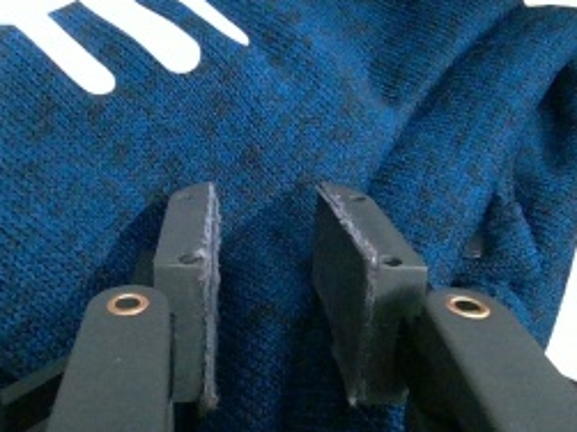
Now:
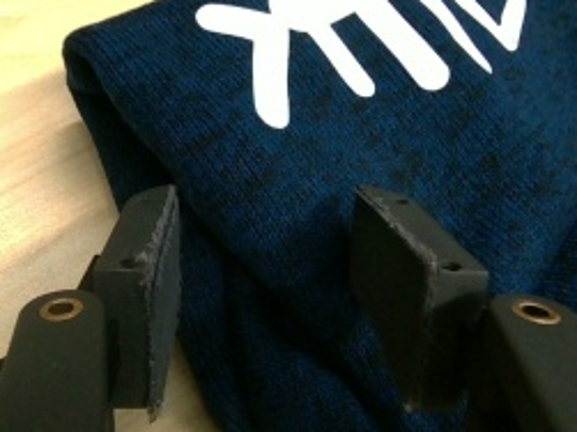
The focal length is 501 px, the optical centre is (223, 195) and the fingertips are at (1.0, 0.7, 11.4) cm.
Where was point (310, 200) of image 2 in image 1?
[32, 240]
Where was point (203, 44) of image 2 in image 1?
out of view
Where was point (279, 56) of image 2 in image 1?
out of view
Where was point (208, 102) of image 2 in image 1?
out of view
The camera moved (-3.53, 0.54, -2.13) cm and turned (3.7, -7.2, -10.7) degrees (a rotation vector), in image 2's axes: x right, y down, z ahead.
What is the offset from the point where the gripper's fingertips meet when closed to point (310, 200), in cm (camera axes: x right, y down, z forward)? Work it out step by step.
Same point in image 1: (32, 240)
Lens distortion: small
With the camera's turn undone = (32, 240) rotated by (-3.7, 7.2, 10.7) degrees = (92, 241)
Parallax in x = 92 − 310 = -218 px
Pixels from centre = 92 − 223 = -131 px
Depth = (focal length × move right − pixels from centre × move ahead) / parallax = (501 × (-3.53) − (-131) × (-2.13)) / (-218) = (-1768.53 − 279.03) / (-218) = -2047.56 / (-218) = 9.4 cm
Right of the camera = (x − centre x) × depth / focal length = (310 − 223) × 9.4 / 501 = 1.6 cm
Down from the camera = (y − centre y) × depth / focal length = (200 − 195) × 9.4 / 501 = 0.1 cm
Offset = (right, down, depth) − fingertips = (1.6, 0.1, 9.4) − (1.0, 0.7, 11.4) = (0.6, -0.6, -2.0) cm
Between the fingers? maybe
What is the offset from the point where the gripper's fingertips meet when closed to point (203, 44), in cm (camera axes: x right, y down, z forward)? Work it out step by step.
Same point in image 1: out of view, so can't triangulate
Depth by eye ≈ 10.1 cm
Right of the camera = (x − centre x) × depth / focal length = (203 − 223) × 10.1 / 501 = -0.4 cm
Down from the camera = (y − centre y) × depth / focal length = (44 − 195) × 10.1 / 501 = -3.0 cm
Offset = (right, down, depth) − fingertips = (-0.4, -3.0, 10.1) − (1.0, 0.7, 11.4) = (-1.4, -3.7, -1.3) cm
Between the fingers? no
